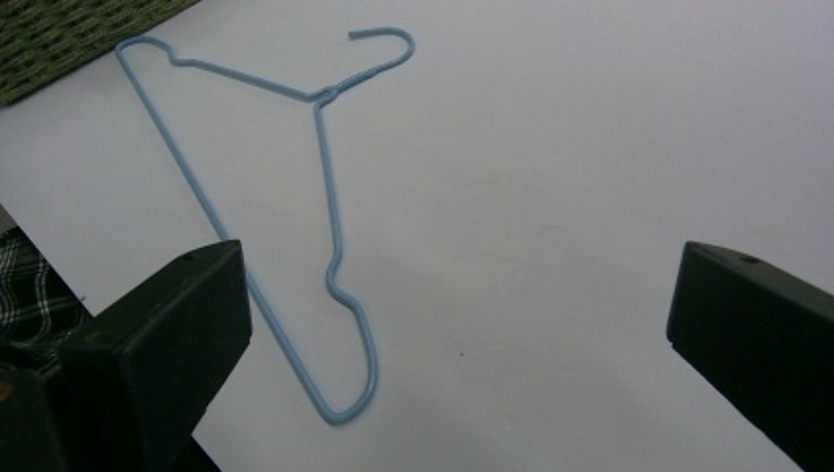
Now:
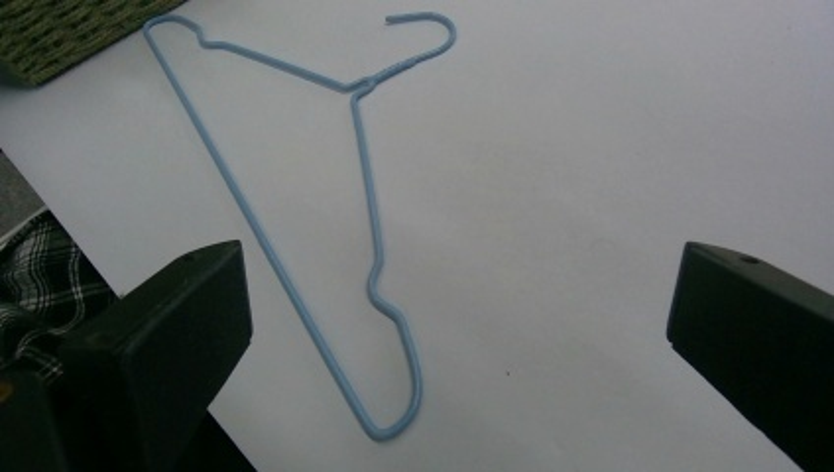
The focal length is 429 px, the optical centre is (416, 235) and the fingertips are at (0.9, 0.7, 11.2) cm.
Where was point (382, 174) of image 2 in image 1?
[343, 175]
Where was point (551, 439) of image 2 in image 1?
[506, 417]
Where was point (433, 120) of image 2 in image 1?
[393, 124]
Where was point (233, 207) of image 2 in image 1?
[198, 212]
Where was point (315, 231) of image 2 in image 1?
[277, 229]
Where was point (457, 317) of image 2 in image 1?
[414, 304]
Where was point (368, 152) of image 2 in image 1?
[329, 156]
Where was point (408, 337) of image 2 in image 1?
[365, 325]
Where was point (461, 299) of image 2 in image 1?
[418, 288]
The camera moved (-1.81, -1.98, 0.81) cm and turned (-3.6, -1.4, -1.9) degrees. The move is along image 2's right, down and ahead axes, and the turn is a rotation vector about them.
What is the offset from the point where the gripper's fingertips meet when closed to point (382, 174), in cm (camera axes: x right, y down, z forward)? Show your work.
Same point in image 1: (343, 175)
Lens distortion: small
Without the rotation = (343, 175) rotated by (3.6, 1.4, 1.9) degrees = (355, 145)
Parallax in y = 145 − 174 = -29 px
Pixels from centre = 145 − 235 = -90 px
Depth = (focal length × move down − pixels from centre × move ahead) ÷ parallax = (429 × (-1.98) − (-90) × 0.81) ÷ (-29) = (-849.42 − (-72.9)) ÷ (-29) = -776.52 ÷ (-29) = 26.8 cm
Right of the camera = (x − centre x) × depth ÷ focal length = (382 − 416) × 26.8 ÷ 429 = -2.1 cm
Down from the camera = (y − centre y) × depth ÷ focal length = (174 − 235) × 26.8 ÷ 429 = -3.8 cm
Offset = (right, down, depth) − fingertips = (-2.1, -3.8, 26.8) − (0.9, 0.7, 11.2) = (-3.0, -4.5, 15.6) cm
Between the fingers? no
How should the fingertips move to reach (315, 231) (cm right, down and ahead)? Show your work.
Same point in image 1: (277, 229)
Lens distortion: small
Without the rotation = (277, 229) rotated by (3.6, 1.4, 1.9) degrees = (289, 198)
Parallax in y = 198 − 231 = -33 px
Pixels from centre = 198 − 235 = -37 px
Depth = (focal length × move down − pixels from centre × move ahead) ÷ parallax = (429 × (-1.98) − (-37) × 0.81) ÷ (-33) = (-849.42 − (-29.97)) ÷ (-33) = -819.45 ÷ (-33) = 24.8 cm
Right of the camera = (x − centre x) × depth ÷ focal length = (315 − 416) × 24.8 ÷ 429 = -5.8 cm
Down from the camera = (y − centre y) × depth ÷ focal length = (231 − 235) × 24.8 ÷ 429 = -0.2 cm
Offset = (right, down, depth) − fingertips = (-5.8, -0.2, 24.8) − (0.9, 0.7, 11.2) = (-6.7, -0.9, 13.6) cm
Between the fingers? no
